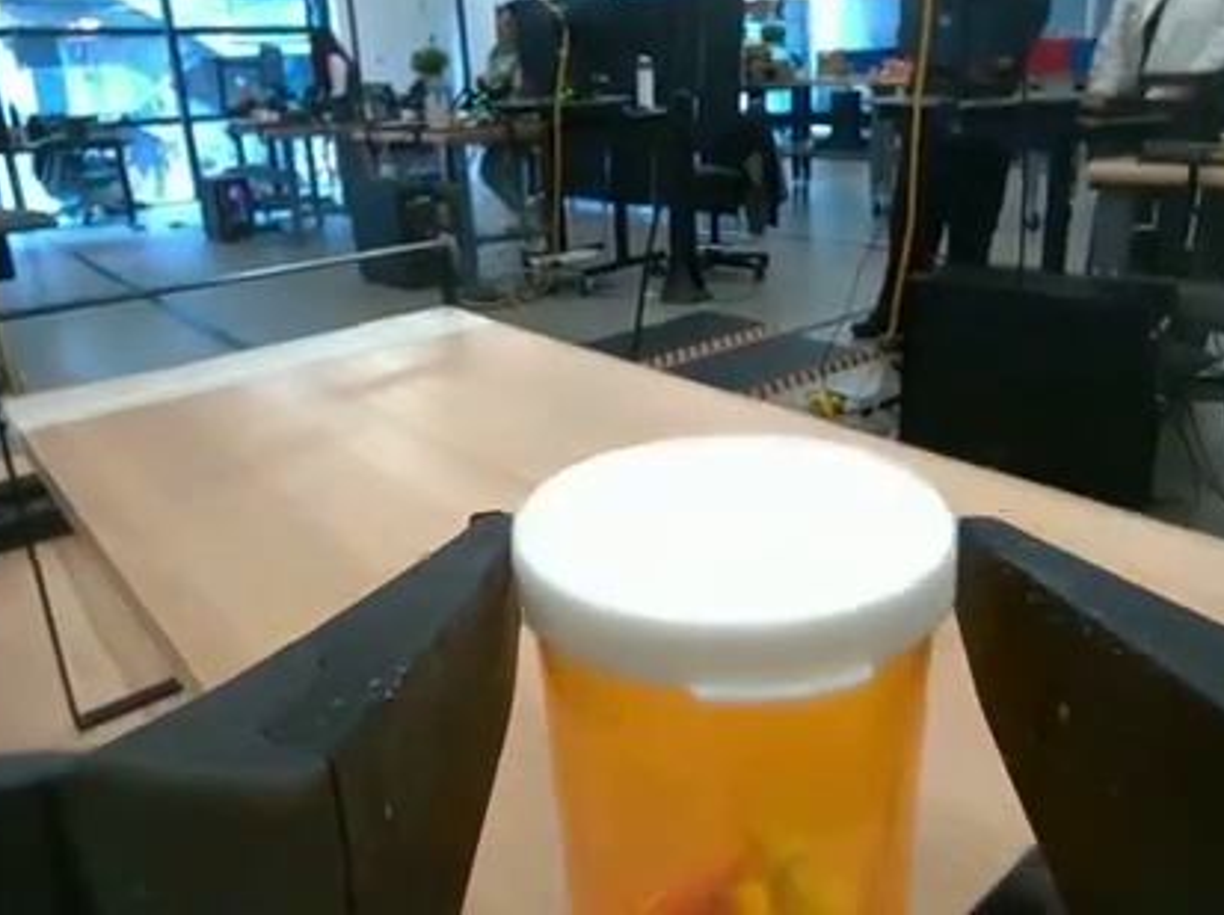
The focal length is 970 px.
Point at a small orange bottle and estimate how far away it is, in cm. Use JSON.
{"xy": [736, 561], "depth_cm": 9.1}
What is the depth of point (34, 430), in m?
0.332
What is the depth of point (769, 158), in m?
4.697
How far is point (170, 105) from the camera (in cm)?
517.0
